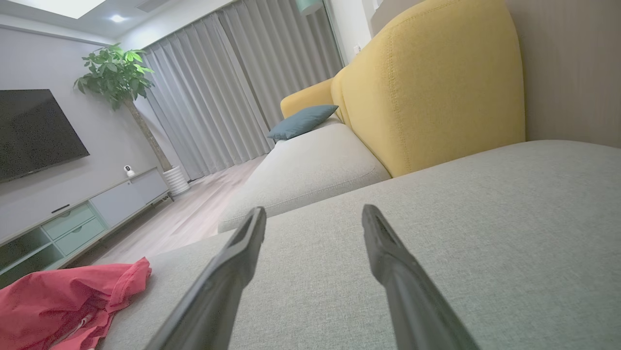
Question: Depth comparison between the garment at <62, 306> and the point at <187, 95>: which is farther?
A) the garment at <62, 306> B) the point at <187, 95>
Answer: B

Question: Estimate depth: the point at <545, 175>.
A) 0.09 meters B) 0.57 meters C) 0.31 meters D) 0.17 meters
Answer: C

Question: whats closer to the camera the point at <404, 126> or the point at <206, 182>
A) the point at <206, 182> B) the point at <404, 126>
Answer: B

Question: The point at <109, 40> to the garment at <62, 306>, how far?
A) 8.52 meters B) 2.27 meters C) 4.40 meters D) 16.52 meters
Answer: C

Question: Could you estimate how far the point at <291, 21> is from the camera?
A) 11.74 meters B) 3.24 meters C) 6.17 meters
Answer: B

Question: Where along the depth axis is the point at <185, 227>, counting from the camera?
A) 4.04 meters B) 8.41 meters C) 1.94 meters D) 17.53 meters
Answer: C

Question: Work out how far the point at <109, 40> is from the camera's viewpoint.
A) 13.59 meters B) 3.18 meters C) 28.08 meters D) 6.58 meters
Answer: B

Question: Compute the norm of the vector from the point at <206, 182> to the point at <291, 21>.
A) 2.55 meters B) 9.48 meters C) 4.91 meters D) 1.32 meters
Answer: A

